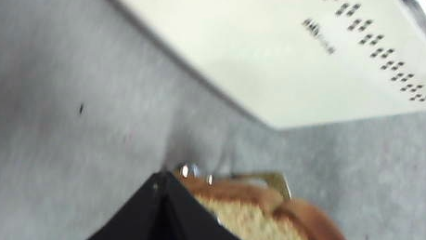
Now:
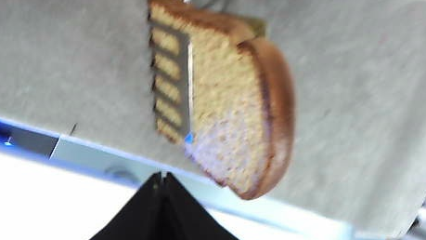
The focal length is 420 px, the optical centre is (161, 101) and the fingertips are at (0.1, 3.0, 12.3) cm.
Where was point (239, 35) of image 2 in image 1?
[270, 202]
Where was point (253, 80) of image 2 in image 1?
out of view
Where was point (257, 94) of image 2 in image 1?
out of view
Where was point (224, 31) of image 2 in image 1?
[252, 201]
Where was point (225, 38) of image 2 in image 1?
[256, 208]
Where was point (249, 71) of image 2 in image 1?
[294, 238]
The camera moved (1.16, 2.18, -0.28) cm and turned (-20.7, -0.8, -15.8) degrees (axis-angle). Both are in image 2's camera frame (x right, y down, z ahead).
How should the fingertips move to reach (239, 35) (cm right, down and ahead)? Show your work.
Match in image 1: (270, 202)
Lens distortion: small
With the camera's turn undone = (270, 202) rotated by (20.7, 0.8, 15.8) degrees = (263, 76)
Disparity in y = 76 - 35 = 41 px
Pixels from centre = 76 - 101 = -25 px
Depth = (focal length * move down - pixels from centre * move ahead) / disparity = (420 * 2.18 - (-25) * (-0.28)) / 41 = (915.6 - 7) / 41 = 908.6 / 41 = 22.2 cm
Right of the camera = (x - centre x) * depth / focal length = (239 - 161) * 22.2 / 420 = 4.1 cm
Down from the camera = (y - centre y) * depth / focal length = (35 - 101) * 22.2 / 420 = -3.5 cm
From the fingertips = (right, down, depth) - fingertips = (4.1, -3.5, 22.2) - (0.1, 3.0, 12.3) = (4.0, -6.5, 9.9) cm
Between the fingers? no
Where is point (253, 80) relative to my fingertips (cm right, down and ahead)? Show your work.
Match in image 1: out of view, so can't triangulate
Depth ~ 22.0 cm
Right of the camera = (x - centre x) * depth / focal length = (253 - 161) * 22.0 / 420 = 4.8 cm
Down from the camera = (y - centre y) * depth / focal length = (80 - 101) * 22.0 / 420 = -1.1 cm
From the fingertips = (right, down, depth) - fingertips = (4.8, -1.1, 22.0) - (0.1, 3.0, 12.3) = (4.7, -4.1, 9.7) cm
Between the fingers? no
